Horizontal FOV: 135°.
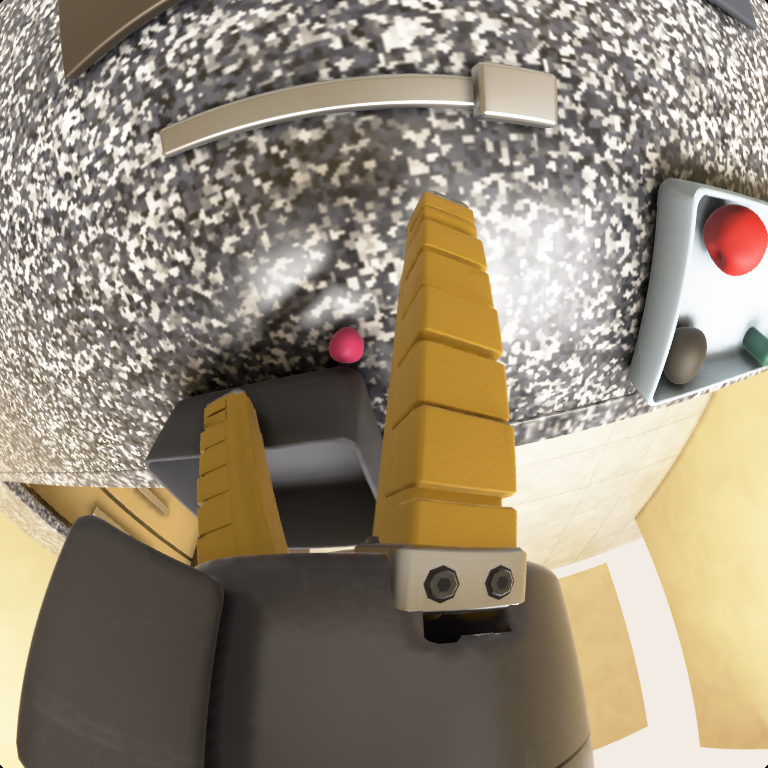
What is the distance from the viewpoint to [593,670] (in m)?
2.429

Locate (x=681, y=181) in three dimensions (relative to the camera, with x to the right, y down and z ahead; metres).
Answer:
(0.148, -0.101, 0.090)

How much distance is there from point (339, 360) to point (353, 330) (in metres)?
0.016

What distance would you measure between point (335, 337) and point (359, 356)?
0.050 ft

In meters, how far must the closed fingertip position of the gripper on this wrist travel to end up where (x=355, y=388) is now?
0.022

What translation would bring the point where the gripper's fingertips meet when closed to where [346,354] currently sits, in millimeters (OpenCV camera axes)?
(-13, -10, 15)

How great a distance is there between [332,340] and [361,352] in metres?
0.016

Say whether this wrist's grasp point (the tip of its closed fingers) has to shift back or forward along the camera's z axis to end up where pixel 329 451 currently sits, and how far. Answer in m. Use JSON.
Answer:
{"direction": "forward", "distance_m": 0.075}

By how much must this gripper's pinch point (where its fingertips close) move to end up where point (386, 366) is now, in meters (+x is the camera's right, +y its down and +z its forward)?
(0.007, -0.005, 0.042)

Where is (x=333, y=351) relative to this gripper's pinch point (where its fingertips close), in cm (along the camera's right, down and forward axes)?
(-2.0, -1.2, 1.8)

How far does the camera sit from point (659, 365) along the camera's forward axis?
144mm

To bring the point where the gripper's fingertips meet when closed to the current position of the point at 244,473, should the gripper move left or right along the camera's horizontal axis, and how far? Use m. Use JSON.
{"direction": "left", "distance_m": 0.042}

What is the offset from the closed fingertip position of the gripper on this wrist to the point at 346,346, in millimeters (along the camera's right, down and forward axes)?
(-13, -14, 14)

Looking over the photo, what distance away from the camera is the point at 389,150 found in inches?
4.45

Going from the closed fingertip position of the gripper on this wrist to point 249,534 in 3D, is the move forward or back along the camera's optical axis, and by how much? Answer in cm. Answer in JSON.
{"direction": "back", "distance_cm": 6.1}

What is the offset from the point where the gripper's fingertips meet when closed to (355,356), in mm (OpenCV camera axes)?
(-9, -9, 19)

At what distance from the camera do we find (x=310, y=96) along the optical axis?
0.091m

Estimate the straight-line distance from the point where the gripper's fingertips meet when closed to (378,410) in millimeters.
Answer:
66

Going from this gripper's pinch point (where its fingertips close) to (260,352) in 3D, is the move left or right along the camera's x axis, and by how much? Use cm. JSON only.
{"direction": "left", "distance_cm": 6.5}

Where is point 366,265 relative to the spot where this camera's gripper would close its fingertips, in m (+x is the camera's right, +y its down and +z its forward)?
(-0.003, -0.051, 0.005)
